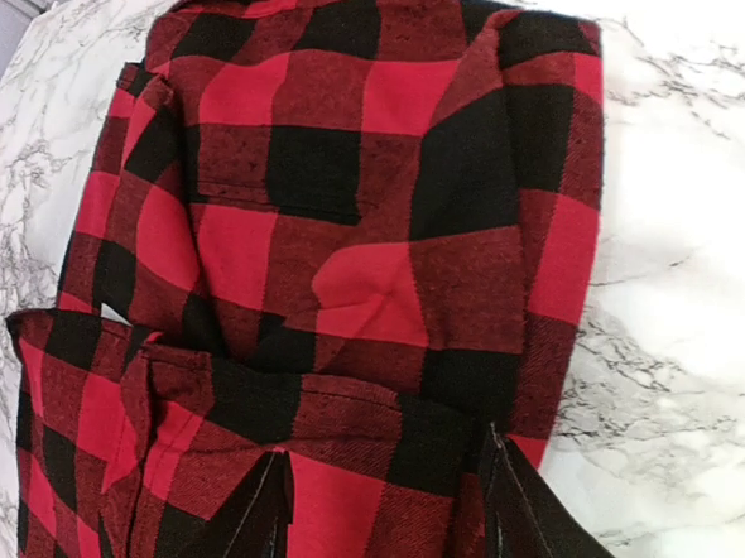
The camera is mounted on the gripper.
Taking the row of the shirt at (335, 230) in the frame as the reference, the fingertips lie below it.
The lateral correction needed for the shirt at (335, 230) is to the left.
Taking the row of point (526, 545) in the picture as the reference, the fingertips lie above it.
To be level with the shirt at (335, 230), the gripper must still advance 88mm.
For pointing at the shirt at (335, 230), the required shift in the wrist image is up.
